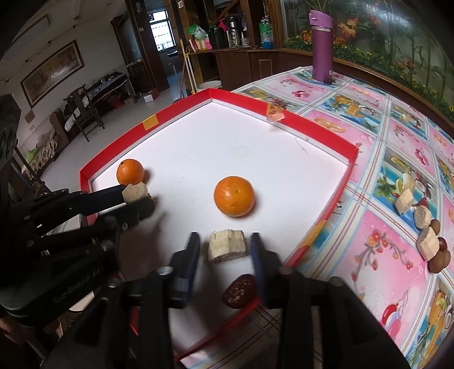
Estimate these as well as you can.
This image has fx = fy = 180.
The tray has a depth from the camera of 8.8 in.
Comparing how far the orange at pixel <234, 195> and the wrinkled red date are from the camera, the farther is the orange.
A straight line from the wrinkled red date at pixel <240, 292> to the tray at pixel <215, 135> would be 7.4 in long.
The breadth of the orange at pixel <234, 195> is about 1.2 in.
